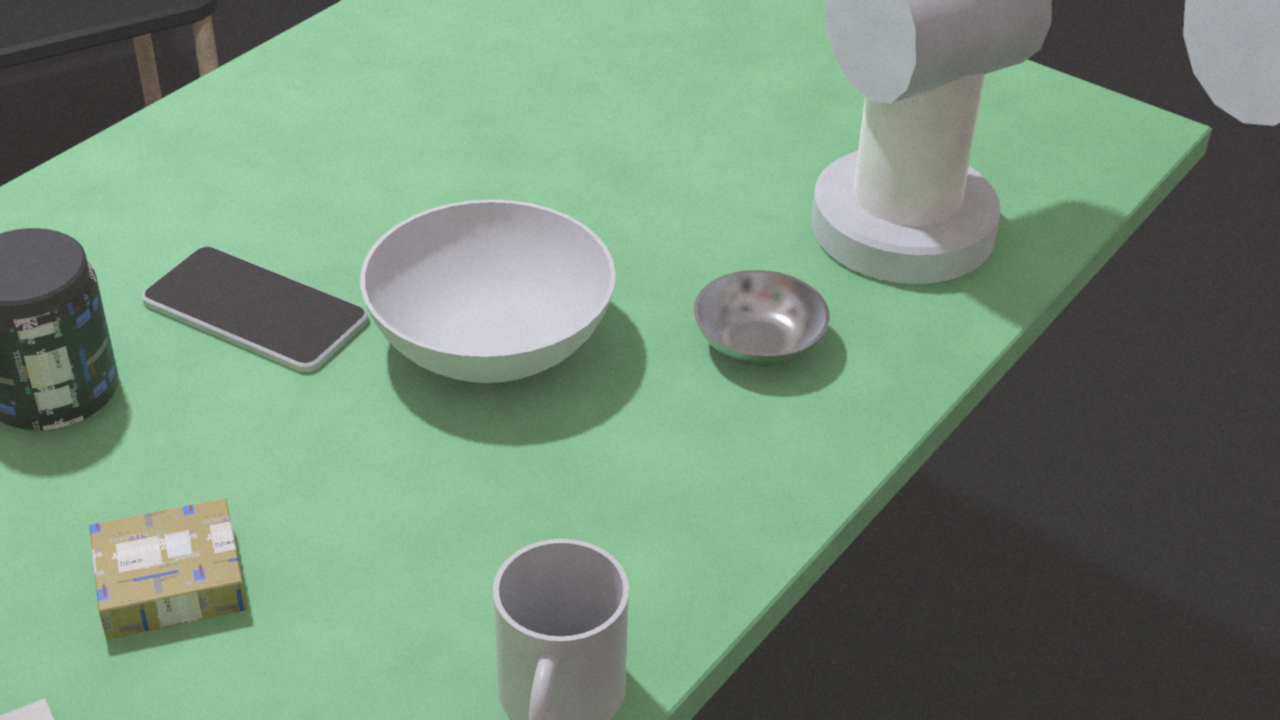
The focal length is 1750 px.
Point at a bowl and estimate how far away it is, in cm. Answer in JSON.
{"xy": [488, 288], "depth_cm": 128.2}
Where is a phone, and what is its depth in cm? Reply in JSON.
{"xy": [256, 308], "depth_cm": 125.7}
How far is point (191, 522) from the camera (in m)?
1.071
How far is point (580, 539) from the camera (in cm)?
110.4
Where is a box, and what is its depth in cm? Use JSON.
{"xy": [166, 568], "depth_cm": 104.2}
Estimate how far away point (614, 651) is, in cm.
96.1
